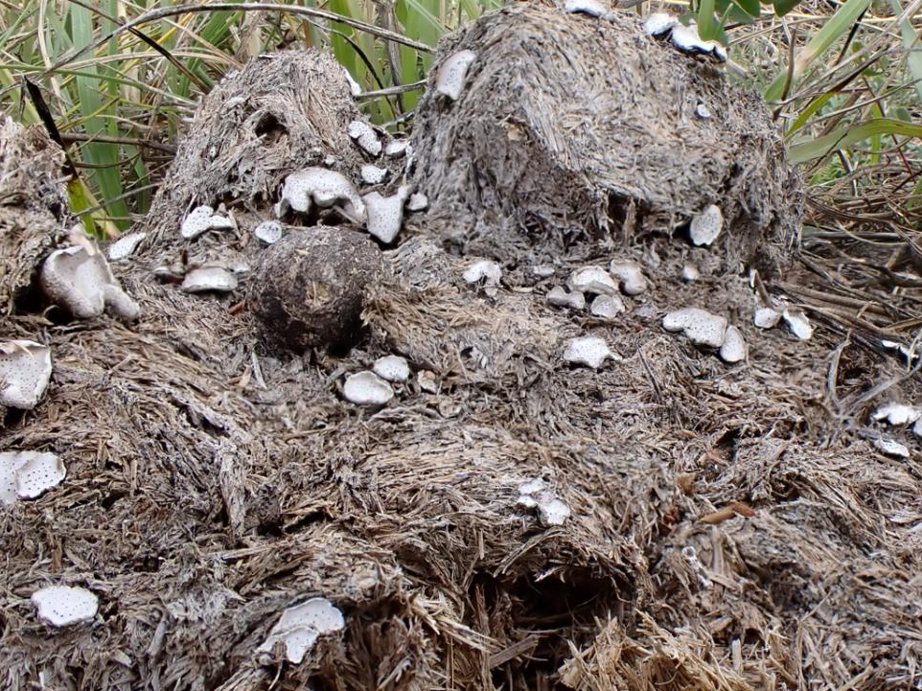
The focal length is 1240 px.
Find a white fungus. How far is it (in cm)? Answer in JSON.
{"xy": [84, 281], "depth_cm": 15.3}
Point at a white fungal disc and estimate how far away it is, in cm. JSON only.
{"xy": [19, 474], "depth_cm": 13.7}
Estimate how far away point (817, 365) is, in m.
0.169
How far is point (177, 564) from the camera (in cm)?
13.4
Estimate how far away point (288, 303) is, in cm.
15.5
